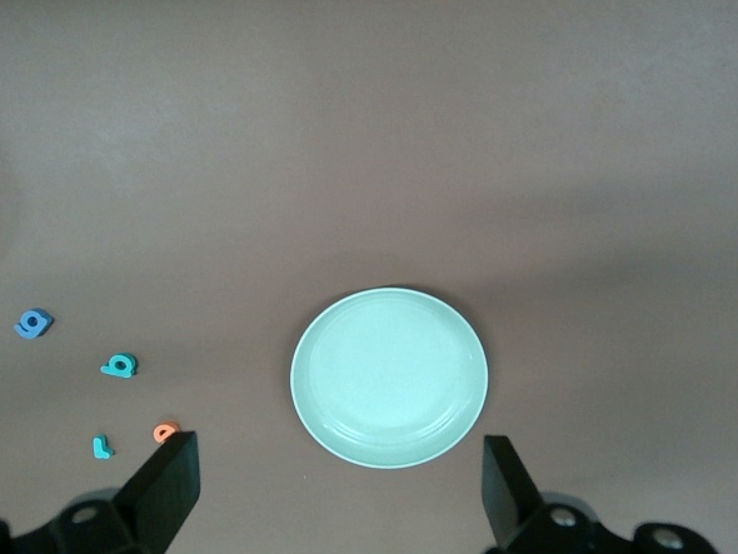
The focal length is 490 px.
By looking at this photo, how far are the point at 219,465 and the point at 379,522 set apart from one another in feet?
0.638

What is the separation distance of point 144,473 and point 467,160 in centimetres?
39.8

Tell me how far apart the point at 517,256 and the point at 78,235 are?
0.436 metres

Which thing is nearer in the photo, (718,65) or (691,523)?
(718,65)

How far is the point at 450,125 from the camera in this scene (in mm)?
448

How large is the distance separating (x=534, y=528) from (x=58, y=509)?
64.3cm

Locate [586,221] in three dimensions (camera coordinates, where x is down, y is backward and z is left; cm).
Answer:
(-5.4, -47.0, -21.3)

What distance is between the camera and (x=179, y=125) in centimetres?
45.2

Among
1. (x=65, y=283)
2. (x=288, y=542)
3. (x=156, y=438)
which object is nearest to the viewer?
(x=65, y=283)

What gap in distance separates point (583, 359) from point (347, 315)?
0.831ft

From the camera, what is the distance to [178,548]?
1.891 feet

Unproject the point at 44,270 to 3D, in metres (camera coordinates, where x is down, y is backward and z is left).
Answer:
(-0.006, -0.490, 0.328)

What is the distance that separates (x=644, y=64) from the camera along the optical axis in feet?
1.416

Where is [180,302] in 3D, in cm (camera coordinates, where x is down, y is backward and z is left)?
(2.5, -49.7, 19.2)

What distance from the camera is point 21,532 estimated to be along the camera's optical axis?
57.1cm

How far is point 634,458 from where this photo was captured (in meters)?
0.536

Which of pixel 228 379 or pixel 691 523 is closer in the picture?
pixel 228 379

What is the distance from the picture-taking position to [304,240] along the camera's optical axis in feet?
1.570

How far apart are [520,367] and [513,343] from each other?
0.094 feet

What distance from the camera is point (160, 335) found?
506mm

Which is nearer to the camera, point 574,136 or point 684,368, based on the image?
point 574,136

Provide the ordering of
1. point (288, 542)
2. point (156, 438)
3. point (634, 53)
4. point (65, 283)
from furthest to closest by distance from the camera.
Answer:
point (288, 542)
point (156, 438)
point (65, 283)
point (634, 53)

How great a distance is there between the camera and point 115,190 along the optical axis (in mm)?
469
